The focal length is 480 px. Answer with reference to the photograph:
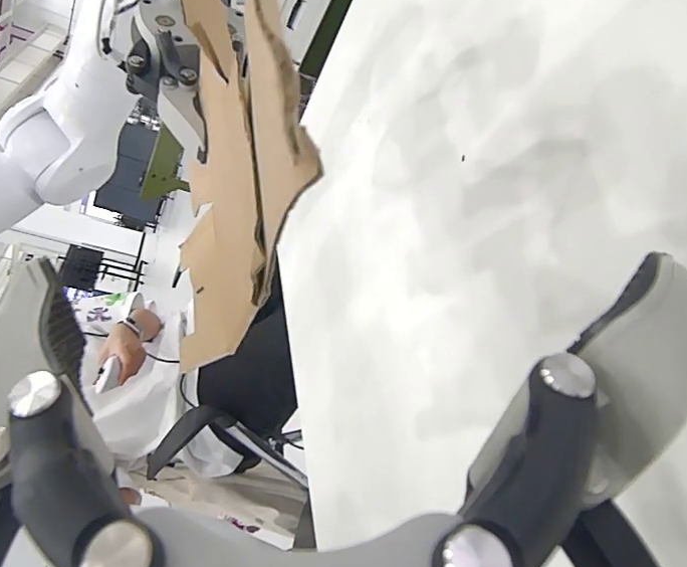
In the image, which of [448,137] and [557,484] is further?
[448,137]

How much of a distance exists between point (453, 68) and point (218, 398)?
72.0 centimetres

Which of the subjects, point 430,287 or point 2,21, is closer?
point 430,287

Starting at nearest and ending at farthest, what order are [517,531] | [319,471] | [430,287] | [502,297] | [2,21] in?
[517,531], [502,297], [430,287], [319,471], [2,21]

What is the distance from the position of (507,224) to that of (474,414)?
0.11 meters

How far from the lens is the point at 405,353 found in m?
0.36

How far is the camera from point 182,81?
252 millimetres

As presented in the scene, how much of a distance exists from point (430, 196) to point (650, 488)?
230mm

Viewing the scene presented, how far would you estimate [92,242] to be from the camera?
488.6 centimetres

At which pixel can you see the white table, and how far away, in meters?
(643, 19), 0.217 meters

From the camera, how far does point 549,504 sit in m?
0.07

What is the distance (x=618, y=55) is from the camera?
227 mm

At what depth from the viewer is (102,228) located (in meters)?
4.93

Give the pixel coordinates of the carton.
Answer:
(239,162)

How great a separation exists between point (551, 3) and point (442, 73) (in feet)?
0.35

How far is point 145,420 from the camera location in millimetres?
928

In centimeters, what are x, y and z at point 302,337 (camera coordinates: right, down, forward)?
(-4.7, 5.6, 53.5)

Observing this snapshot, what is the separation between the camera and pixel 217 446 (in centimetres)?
93.6

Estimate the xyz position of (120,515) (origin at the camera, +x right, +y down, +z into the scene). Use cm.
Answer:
(-3.1, 3.2, 6.7)
